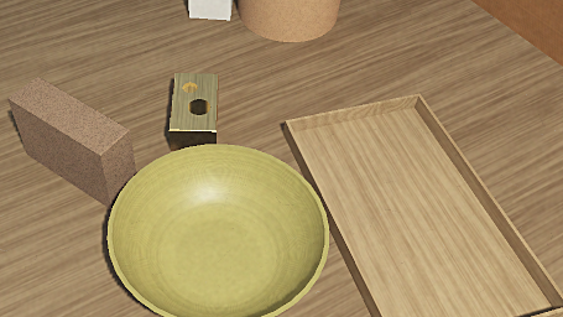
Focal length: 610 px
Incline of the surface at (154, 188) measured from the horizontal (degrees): 56
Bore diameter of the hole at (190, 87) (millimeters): 12
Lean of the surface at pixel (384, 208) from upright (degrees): 90
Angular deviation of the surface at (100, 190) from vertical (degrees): 0
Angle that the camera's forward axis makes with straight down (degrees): 41
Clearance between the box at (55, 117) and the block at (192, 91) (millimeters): 42
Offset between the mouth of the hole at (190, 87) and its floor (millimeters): 4
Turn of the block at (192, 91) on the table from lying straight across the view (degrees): 88
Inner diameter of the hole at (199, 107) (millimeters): 18
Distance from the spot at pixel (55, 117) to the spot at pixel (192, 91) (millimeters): 123
